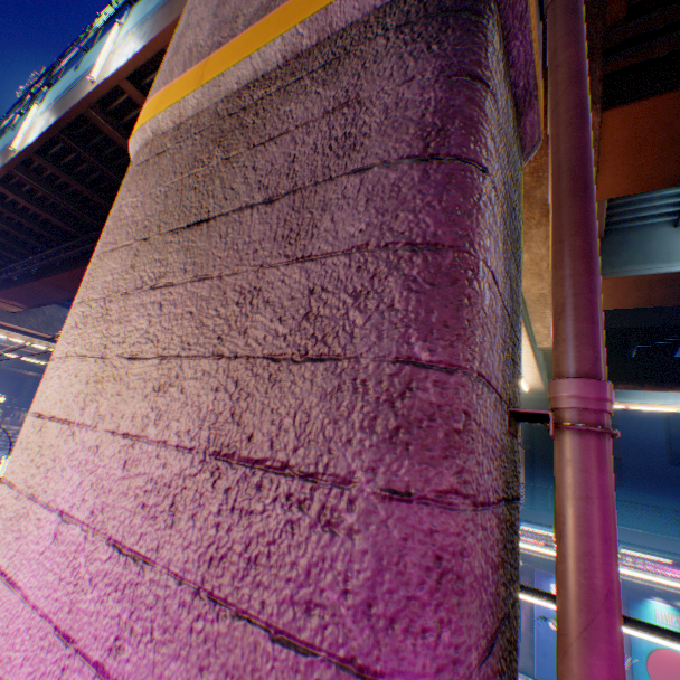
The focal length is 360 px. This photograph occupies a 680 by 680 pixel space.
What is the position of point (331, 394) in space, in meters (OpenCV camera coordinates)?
(-0.03, 0.18, 1.17)

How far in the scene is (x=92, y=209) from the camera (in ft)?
44.0

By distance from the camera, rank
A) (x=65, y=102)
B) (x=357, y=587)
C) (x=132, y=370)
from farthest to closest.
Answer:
1. (x=65, y=102)
2. (x=132, y=370)
3. (x=357, y=587)

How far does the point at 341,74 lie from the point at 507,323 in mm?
1455

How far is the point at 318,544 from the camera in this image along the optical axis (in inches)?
40.5

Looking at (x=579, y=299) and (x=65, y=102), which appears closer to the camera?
(x=579, y=299)

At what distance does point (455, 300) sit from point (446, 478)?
0.55 meters

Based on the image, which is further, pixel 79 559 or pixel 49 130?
pixel 49 130

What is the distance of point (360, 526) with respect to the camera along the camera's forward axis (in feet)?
3.28

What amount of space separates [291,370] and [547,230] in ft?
23.4

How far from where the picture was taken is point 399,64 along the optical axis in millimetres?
1560

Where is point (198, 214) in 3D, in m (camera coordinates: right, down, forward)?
(-0.81, -0.72, 2.05)

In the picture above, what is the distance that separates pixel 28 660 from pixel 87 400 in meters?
1.13

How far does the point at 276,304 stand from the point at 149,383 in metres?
0.81

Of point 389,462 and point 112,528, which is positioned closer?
point 389,462

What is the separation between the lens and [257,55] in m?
2.23

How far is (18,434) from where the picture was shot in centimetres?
2717

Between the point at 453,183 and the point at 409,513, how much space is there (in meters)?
1.11

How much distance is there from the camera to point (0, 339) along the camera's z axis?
34091mm

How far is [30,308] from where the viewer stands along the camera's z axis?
22549 mm

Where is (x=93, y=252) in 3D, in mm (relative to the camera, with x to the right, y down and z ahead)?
(-9950, -3539, 14415)

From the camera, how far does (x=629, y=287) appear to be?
9.66 metres

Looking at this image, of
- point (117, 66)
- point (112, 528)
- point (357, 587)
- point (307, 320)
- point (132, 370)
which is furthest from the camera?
point (117, 66)
